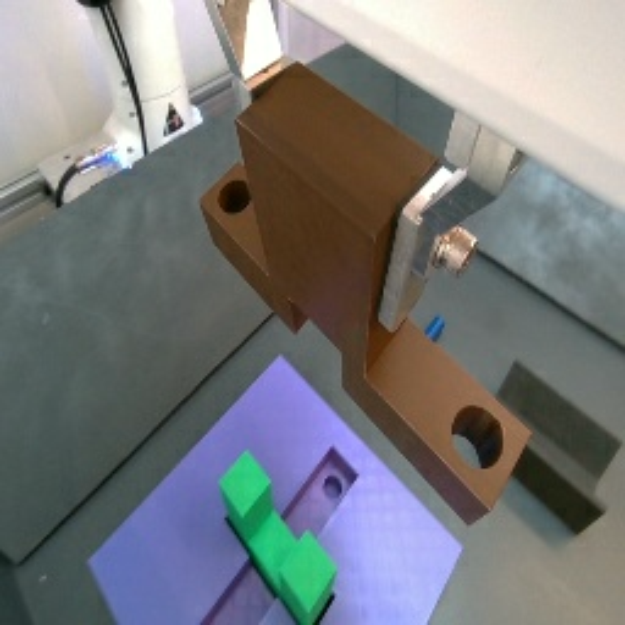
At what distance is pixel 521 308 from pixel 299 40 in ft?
2.452

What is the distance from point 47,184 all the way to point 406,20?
2.897 ft

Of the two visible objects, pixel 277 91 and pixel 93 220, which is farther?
pixel 93 220

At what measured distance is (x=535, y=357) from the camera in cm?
50.7

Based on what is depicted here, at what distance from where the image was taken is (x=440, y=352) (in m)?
0.181

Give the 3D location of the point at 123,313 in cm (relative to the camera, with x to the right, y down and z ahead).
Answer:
(-20.1, -0.1, 42.2)

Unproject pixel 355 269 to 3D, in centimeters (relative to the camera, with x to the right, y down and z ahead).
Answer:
(1.7, -1.2, 13.0)

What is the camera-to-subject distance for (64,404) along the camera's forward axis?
1.275ft

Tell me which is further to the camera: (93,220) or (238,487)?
(93,220)

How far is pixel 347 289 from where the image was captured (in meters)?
0.142

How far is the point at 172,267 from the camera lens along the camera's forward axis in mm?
454

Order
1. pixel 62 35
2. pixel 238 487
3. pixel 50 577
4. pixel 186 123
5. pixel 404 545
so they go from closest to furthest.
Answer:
pixel 238 487, pixel 404 545, pixel 50 577, pixel 186 123, pixel 62 35

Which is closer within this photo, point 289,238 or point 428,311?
point 289,238

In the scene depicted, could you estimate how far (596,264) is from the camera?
527 mm

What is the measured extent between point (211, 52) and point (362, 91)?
496mm

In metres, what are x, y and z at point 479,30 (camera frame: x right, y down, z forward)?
(0.029, -0.035, 0.062)

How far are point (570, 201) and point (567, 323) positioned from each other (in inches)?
5.22

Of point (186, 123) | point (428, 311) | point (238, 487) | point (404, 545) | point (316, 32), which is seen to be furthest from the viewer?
point (316, 32)

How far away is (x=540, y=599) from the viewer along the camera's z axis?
0.361 m

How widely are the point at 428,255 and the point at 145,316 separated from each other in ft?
1.277

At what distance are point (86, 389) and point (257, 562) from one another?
0.743ft

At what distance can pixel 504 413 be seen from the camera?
16.6 cm

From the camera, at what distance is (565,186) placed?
1.803ft
